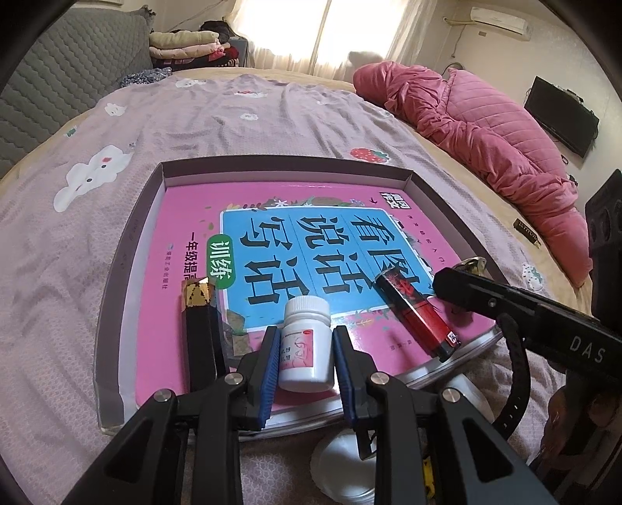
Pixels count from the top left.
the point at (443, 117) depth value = 59 cm
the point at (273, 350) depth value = 10 cm
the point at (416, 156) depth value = 42 cm
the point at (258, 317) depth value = 14 cm
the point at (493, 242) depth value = 28 cm
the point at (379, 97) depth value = 75 cm
